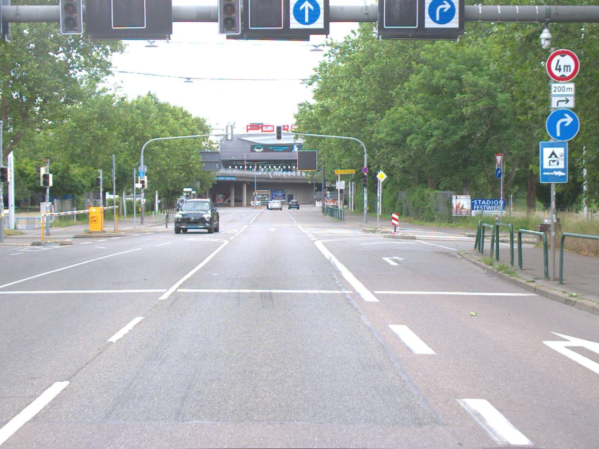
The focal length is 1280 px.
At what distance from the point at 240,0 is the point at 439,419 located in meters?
18.6

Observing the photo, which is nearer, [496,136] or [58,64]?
[58,64]

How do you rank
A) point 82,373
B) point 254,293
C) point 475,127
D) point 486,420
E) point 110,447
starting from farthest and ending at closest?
point 475,127
point 254,293
point 82,373
point 486,420
point 110,447

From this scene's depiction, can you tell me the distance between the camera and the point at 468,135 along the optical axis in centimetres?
7437

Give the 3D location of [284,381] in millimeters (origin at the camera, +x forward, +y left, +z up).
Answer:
(10833, 129, -1314)

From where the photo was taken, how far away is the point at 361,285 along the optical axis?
23.3m

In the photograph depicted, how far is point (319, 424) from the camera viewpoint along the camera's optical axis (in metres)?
8.77

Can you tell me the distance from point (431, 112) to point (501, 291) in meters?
58.3

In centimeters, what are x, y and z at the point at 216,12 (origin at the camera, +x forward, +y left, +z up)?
(2700, 174, 443)

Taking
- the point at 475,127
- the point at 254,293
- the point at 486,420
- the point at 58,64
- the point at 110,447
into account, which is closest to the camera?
the point at 110,447

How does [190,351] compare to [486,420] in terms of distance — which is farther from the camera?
[190,351]

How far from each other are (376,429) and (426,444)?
2.01 feet

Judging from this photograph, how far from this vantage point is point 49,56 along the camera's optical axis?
190 feet

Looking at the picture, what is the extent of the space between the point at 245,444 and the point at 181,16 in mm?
19588

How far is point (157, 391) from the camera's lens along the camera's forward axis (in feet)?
33.2

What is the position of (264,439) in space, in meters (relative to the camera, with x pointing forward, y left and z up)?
(8.15, 0.22, -1.36)

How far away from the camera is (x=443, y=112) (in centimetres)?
7986

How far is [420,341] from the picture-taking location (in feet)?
46.5

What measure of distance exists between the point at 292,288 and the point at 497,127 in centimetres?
5258

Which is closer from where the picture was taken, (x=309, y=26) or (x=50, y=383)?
(x=50, y=383)

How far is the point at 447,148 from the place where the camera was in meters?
78.5

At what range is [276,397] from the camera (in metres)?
9.93

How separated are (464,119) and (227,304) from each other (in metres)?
58.6
